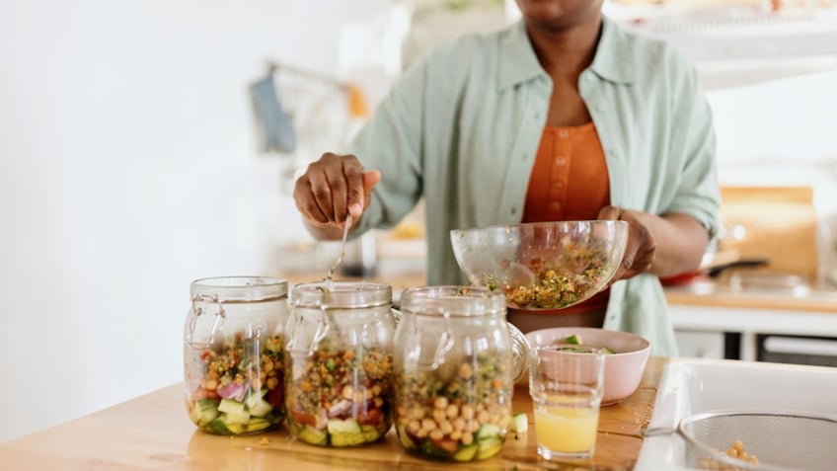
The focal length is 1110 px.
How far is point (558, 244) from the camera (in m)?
1.23
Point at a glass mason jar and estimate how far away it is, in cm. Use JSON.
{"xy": [454, 371], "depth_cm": 103.3}
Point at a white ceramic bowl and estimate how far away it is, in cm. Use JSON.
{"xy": [614, 362], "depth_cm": 120.1}
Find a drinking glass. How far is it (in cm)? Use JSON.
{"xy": [566, 399], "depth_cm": 105.3}
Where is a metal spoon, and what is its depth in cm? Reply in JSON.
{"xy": [340, 259], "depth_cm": 116.7}
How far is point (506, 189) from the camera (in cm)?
162.6
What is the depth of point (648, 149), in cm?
165.4
